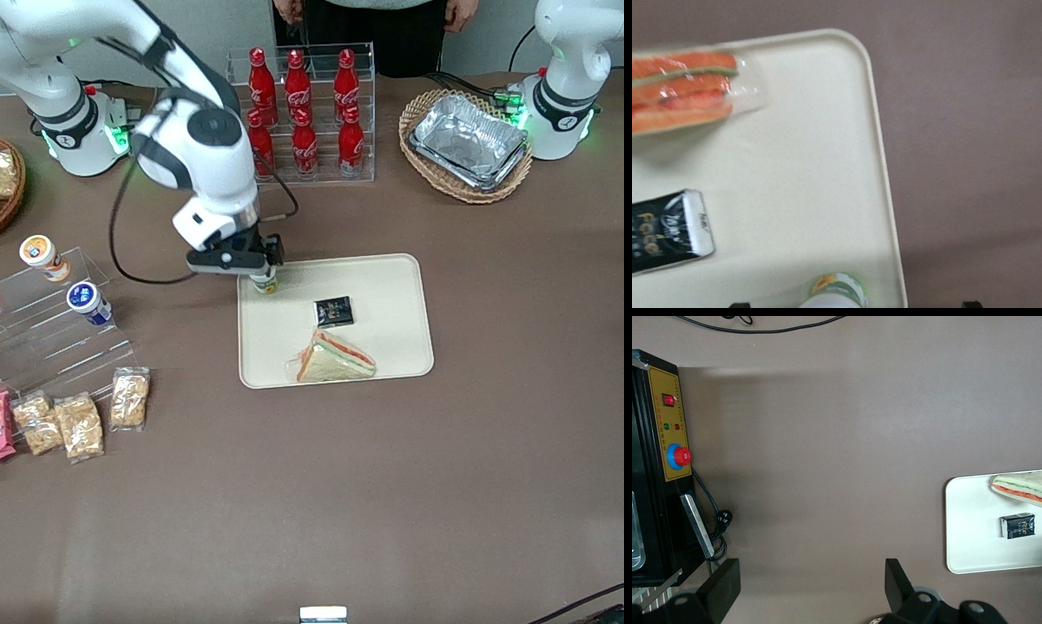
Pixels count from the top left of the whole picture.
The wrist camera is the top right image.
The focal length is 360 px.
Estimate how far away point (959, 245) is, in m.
0.312
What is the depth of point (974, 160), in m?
0.312
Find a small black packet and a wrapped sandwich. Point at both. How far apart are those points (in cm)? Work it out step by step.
Small black packet: pixel (654, 232), depth ≈ 27.2 cm
Wrapped sandwich: pixel (670, 94), depth ≈ 23.8 cm
Gap across the image ≈ 10.3 cm
Depth gap = 27.2 - 23.8 = 3.4 cm
Total distance = √(gap across the image² + depth gap²) = √(10.3² + 3.4²) = 10.8 cm
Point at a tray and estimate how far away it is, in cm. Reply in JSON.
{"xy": [804, 174], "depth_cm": 30.5}
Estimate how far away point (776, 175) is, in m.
0.305
